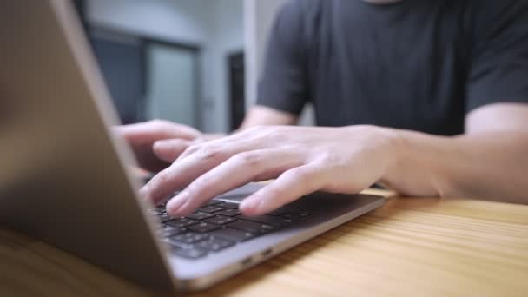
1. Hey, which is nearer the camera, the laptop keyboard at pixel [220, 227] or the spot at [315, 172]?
laptop keyboard at pixel [220, 227]
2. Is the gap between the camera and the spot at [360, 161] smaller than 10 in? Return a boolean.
false
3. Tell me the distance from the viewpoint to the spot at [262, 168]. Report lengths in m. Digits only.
0.340
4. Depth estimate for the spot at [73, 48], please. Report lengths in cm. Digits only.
16.6
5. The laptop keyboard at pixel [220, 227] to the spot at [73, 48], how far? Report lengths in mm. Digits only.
157
